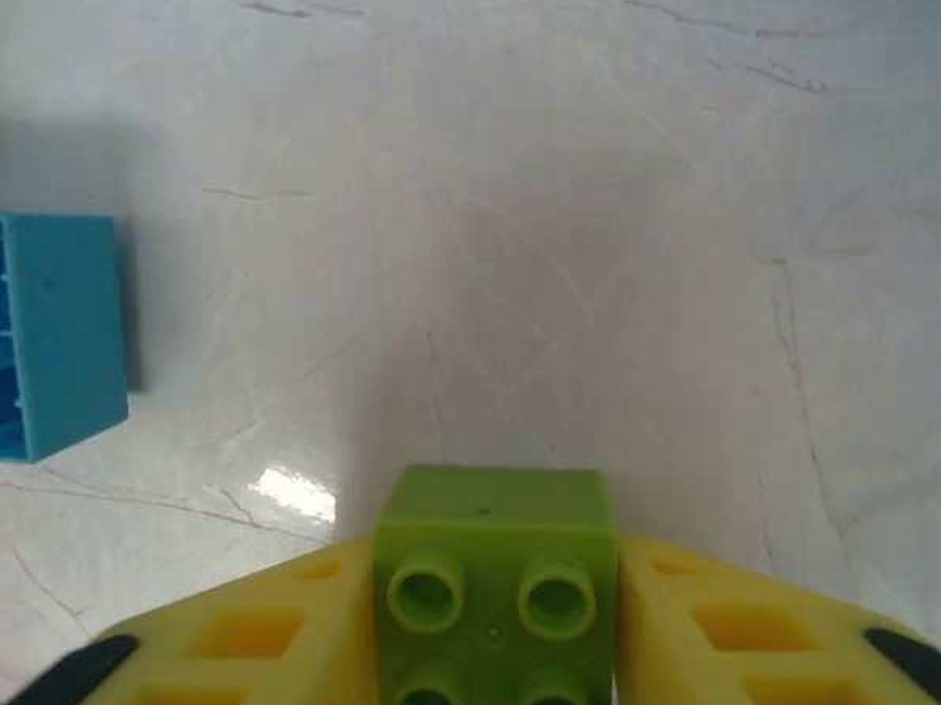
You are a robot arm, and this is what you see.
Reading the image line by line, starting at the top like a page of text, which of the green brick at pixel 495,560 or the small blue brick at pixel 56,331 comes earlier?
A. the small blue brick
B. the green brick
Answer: A
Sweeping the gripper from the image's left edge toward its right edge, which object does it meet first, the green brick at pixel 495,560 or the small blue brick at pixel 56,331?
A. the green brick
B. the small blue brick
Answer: B
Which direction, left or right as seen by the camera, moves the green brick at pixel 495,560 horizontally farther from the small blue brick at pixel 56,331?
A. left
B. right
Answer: B
